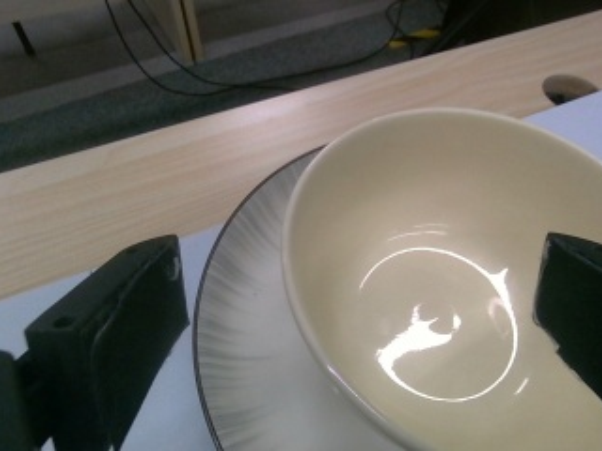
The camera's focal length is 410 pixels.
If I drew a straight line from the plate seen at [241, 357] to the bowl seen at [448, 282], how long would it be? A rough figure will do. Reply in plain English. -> Measured in 3D, the distance from the plate seen at [241, 357] to the bowl seen at [448, 282] is 96 mm.
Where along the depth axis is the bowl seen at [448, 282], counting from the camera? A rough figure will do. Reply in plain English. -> The depth at the bowl seen at [448, 282] is 181 mm.
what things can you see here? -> there's a cream bowl, a plate with a dark rim, a wooden table edge, some black cables and two dark gripper fingers.
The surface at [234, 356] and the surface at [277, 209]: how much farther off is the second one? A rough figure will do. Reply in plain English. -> The surface at [277, 209] is farther from the camera than the surface at [234, 356] by 31 mm.
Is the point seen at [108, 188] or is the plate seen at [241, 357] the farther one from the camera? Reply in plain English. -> Of the two, the point seen at [108, 188] and the plate seen at [241, 357], the farther is the point seen at [108, 188].
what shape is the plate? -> the plate looks round.
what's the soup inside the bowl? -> there's no soup, the bowl is empty.
